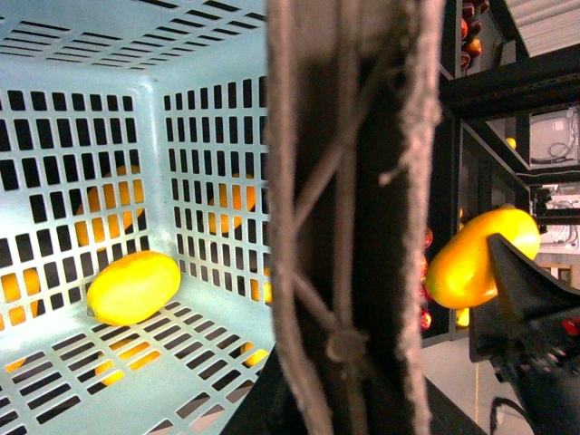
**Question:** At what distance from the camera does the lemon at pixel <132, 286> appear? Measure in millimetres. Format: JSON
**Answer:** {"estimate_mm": 303}

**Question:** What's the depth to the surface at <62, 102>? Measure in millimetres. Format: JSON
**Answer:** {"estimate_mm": 278}

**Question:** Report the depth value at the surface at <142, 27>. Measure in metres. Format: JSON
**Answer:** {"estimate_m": 0.20}

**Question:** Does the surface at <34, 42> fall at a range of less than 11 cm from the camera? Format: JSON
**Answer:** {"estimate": false}

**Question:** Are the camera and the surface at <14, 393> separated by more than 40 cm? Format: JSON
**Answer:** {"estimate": false}

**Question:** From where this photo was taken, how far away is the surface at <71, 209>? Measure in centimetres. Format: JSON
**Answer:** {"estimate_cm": 29}

